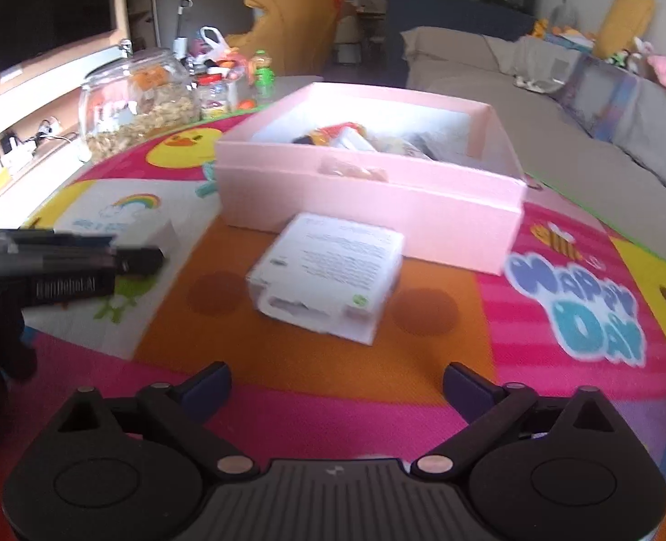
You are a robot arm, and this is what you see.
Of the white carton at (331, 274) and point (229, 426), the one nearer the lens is point (229, 426).
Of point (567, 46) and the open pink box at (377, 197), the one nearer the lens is the open pink box at (377, 197).
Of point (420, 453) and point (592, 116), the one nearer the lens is point (420, 453).
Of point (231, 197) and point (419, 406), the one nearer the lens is point (419, 406).
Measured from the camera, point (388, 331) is 6.9 inches away.
